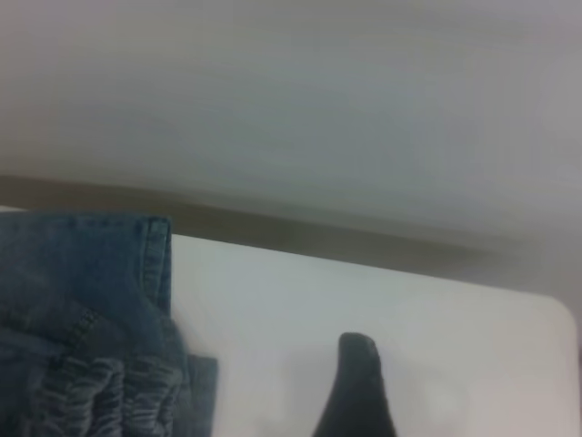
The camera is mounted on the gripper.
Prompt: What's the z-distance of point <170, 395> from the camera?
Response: 0.478 m, roughly.

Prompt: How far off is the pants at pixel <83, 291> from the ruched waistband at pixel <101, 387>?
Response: Somewhere around 0.087 m.

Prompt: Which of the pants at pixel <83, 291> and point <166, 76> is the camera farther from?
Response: The pants at pixel <83, 291>.

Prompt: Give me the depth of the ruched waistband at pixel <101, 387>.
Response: 0.465 m, roughly.

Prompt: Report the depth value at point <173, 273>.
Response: Estimated at 0.521 m.

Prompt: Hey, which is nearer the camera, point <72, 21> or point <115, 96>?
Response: Point <72, 21>, it seems.

